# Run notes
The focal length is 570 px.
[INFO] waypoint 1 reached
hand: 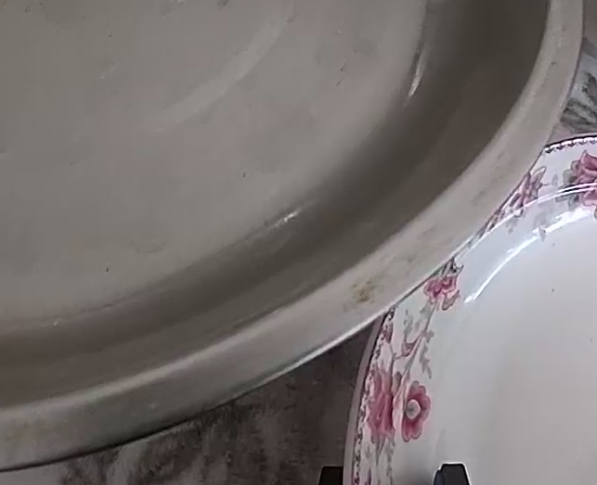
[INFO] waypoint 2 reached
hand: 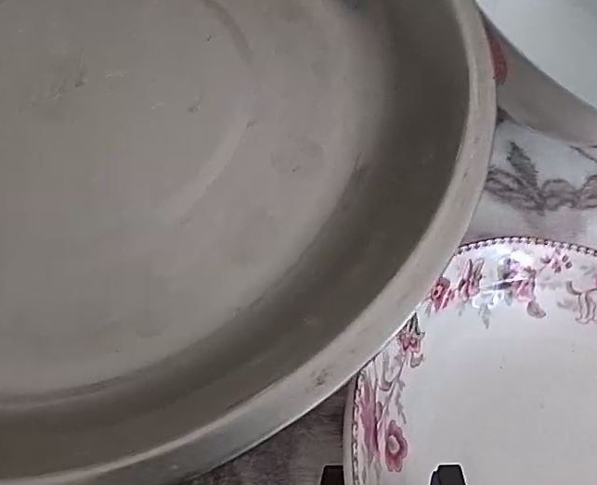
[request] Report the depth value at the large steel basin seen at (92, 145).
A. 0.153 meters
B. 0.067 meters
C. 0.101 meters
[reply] A. 0.153 meters
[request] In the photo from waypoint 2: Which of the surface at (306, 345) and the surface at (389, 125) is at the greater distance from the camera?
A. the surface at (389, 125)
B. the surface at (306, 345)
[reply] A. the surface at (389, 125)
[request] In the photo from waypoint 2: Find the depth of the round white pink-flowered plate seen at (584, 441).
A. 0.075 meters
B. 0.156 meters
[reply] B. 0.156 meters
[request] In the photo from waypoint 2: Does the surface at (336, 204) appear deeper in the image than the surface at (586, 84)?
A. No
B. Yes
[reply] A. No
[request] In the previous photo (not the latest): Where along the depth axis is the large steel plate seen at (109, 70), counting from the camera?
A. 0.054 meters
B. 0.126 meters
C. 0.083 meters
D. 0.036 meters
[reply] B. 0.126 meters
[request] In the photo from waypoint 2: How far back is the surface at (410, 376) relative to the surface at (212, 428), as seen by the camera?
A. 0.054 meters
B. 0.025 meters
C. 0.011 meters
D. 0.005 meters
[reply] A. 0.054 meters
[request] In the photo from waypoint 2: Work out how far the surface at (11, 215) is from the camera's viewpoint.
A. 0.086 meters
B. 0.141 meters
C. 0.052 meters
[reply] B. 0.141 meters
